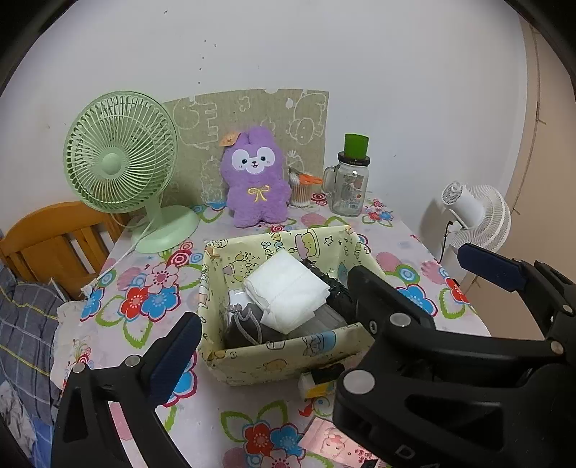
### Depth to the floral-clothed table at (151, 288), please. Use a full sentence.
Relative to the camera, the floral-clothed table at (151, 288) sits at a depth of 326 mm.

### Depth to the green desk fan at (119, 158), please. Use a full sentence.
Relative to the camera, the green desk fan at (119, 158) sits at a depth of 232 mm.

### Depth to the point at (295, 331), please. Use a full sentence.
Relative to the camera, the point at (295, 331) sits at a depth of 227 mm.

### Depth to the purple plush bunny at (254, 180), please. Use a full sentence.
Relative to the camera, the purple plush bunny at (254, 180) sits at a depth of 425 mm.

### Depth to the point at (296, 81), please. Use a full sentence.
Relative to the camera, the point at (296, 81) sits at a depth of 403 mm.

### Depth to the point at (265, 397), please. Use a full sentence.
Relative to the camera, the point at (265, 397) sits at a depth of 211 mm.

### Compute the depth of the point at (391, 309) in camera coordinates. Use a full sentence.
The point at (391, 309) has a depth from the camera of 76 mm.

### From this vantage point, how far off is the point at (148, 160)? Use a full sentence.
In camera coordinates, the point at (148, 160) has a depth of 267 mm.

